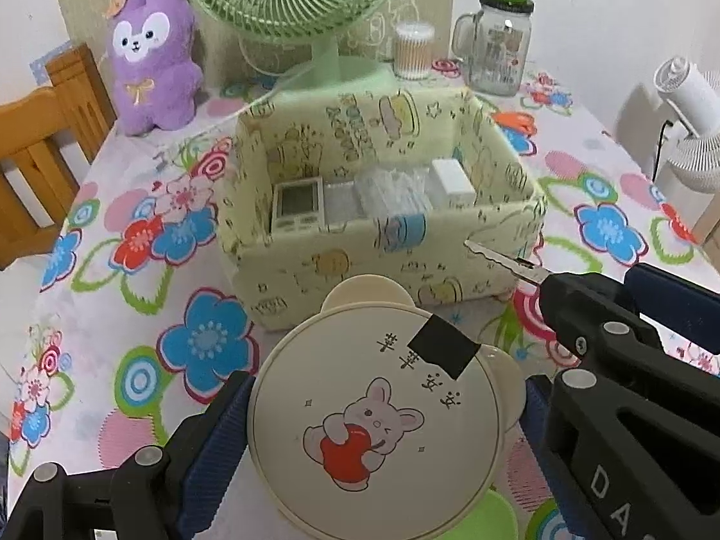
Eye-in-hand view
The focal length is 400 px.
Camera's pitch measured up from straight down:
37 degrees
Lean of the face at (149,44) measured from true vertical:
30 degrees
